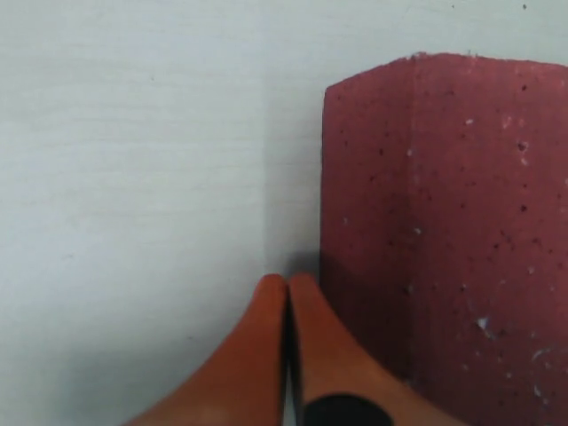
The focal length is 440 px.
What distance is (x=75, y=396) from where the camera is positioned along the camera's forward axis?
122mm

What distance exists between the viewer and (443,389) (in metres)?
0.10

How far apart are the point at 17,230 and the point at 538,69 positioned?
0.14 metres

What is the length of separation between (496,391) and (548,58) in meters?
0.14

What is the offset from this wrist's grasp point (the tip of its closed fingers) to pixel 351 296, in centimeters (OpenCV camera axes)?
(1.7, -0.3, 0.2)

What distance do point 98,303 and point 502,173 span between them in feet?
0.37

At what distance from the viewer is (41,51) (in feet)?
0.38

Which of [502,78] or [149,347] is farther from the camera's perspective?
[149,347]

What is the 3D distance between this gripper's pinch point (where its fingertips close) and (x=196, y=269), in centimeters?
3.2

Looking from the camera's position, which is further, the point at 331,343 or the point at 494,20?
the point at 494,20

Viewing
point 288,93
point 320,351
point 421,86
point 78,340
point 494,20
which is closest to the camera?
point 320,351

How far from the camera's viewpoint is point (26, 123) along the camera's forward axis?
116 mm

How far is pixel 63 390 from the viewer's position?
0.12 meters

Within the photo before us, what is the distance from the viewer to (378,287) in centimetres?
11.0

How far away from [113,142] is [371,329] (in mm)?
86

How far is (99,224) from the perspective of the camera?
0.403 ft

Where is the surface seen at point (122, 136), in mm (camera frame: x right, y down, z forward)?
(-45, -16, 124)

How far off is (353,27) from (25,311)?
13.2cm

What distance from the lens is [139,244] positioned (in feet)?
0.42

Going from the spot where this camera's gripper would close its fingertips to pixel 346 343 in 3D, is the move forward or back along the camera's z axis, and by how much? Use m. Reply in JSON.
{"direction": "back", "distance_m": 0.038}

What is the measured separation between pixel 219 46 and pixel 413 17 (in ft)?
0.24

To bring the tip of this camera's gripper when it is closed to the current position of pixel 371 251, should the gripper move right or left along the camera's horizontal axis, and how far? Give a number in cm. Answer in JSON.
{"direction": "right", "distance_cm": 2.2}

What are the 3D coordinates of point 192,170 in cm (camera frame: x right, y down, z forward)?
(-2.7, -0.7, 13.1)

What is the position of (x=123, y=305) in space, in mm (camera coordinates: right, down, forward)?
(-45, 32, 126)

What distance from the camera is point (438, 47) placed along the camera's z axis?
0.16 metres

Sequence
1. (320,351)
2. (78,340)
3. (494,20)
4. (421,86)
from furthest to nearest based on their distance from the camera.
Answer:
(494,20) > (78,340) > (421,86) > (320,351)

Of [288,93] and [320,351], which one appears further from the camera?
[288,93]
